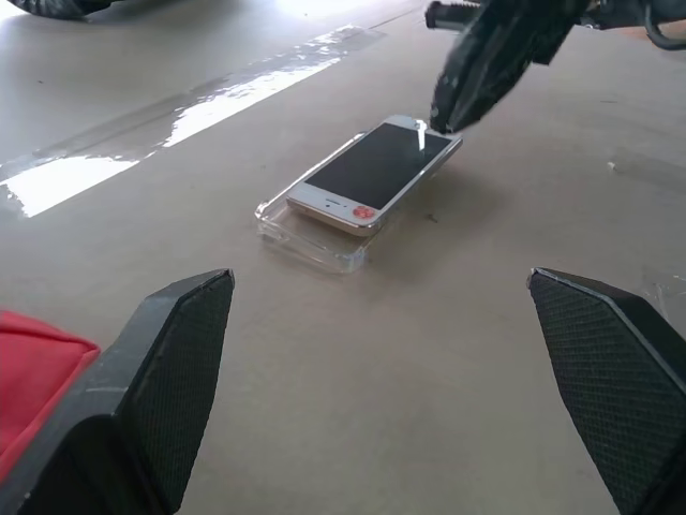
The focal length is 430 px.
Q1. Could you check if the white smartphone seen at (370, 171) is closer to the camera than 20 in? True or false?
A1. True

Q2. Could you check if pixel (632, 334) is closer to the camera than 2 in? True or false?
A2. False

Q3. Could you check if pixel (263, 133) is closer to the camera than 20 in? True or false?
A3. True

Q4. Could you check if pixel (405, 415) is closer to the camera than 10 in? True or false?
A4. True

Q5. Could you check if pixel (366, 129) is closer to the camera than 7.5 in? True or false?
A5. False

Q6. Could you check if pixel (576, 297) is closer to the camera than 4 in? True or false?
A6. True

